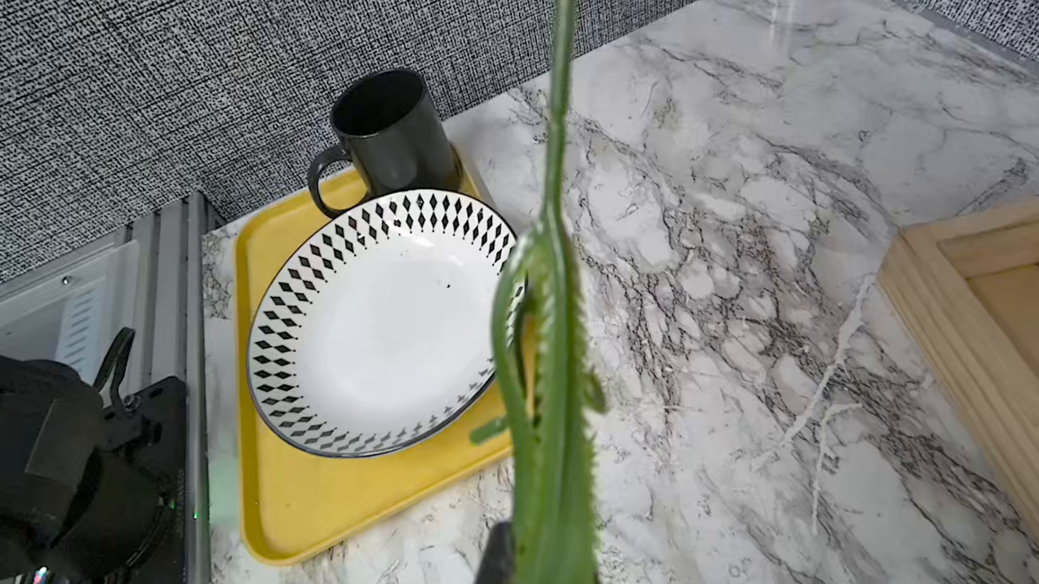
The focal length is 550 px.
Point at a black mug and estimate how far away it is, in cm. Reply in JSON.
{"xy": [396, 137], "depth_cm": 44.3}
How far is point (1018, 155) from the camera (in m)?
0.430
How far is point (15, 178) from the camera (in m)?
0.520
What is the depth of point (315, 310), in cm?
44.4
